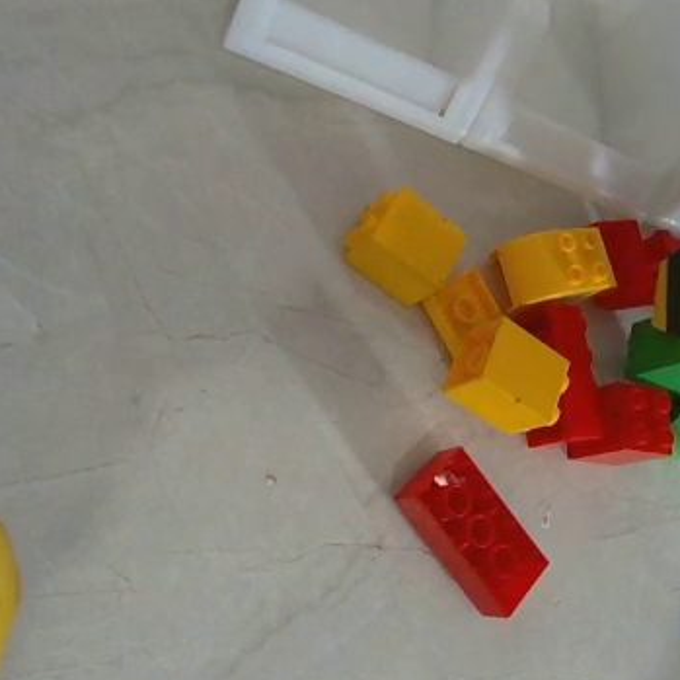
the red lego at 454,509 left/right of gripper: right
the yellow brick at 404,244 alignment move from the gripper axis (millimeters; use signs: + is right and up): [+6, -64]
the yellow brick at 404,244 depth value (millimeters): 332
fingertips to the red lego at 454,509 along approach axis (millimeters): 171
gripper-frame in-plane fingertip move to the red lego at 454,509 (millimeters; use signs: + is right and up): [+26, -155]
